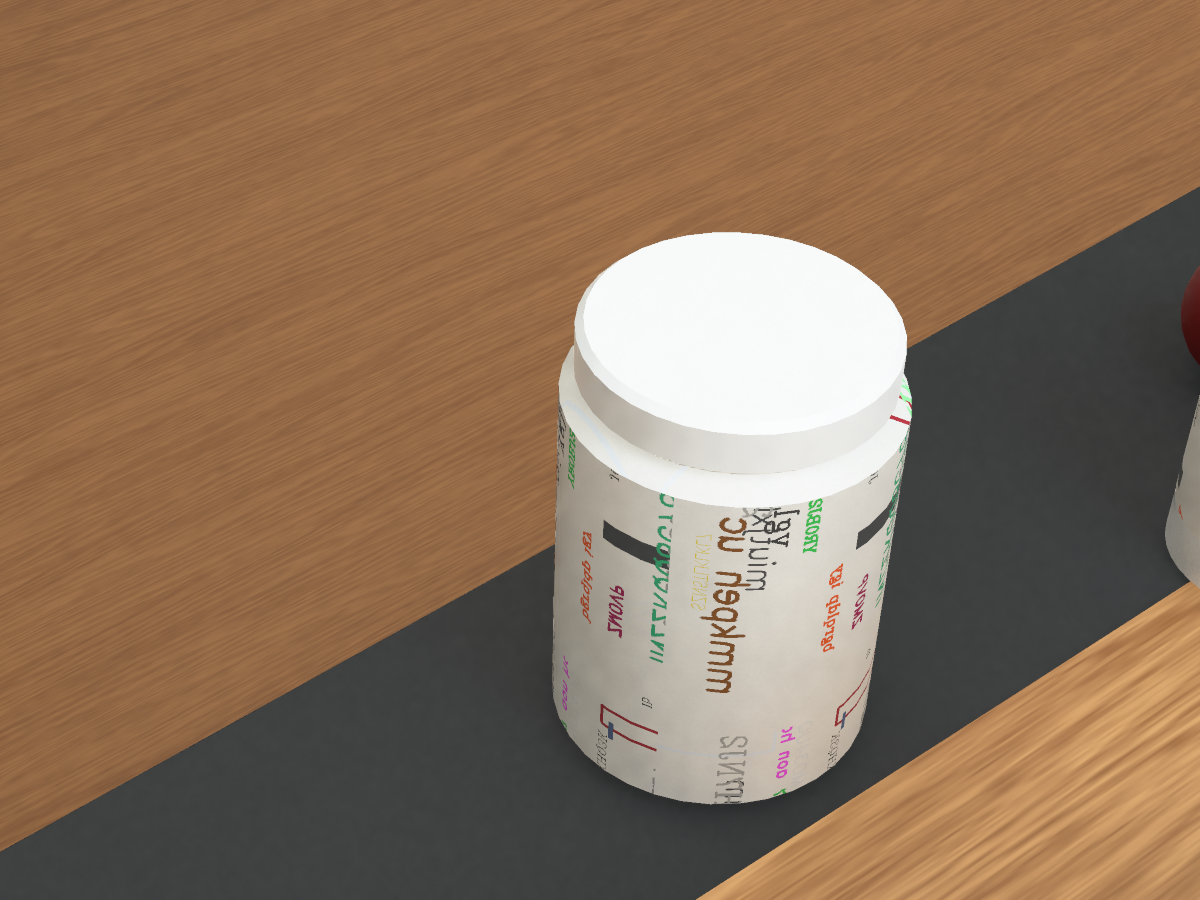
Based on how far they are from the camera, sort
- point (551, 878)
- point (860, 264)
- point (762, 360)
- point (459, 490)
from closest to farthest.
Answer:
1. point (762, 360)
2. point (551, 878)
3. point (459, 490)
4. point (860, 264)

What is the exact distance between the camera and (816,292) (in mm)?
508

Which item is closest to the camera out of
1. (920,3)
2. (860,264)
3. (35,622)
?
(35,622)

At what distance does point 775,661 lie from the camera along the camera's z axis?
51.3 cm

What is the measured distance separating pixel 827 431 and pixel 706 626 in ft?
0.192

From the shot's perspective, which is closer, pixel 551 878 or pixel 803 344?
pixel 803 344

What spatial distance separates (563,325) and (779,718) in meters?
1.203

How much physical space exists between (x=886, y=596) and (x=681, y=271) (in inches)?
5.59

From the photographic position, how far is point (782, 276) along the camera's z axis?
1.682 ft

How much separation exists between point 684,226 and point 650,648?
1335 mm

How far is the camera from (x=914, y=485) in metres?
0.648

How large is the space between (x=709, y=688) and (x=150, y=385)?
3.899 ft

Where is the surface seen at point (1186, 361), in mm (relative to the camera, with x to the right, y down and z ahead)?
(187, -28, 698)

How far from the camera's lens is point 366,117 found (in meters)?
1.944

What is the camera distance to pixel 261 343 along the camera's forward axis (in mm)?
1687

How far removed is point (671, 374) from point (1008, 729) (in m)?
0.156

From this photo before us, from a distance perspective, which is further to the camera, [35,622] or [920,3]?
[920,3]

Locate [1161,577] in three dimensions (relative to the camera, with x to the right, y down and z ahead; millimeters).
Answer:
(159, 36, 620)

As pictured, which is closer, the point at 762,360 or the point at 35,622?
the point at 762,360

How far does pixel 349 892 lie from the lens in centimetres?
52.6

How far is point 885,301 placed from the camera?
506 mm

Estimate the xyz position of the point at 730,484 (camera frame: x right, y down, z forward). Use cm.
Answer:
(2.9, 0.8, 48.0)

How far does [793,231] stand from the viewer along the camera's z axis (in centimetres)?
182.6
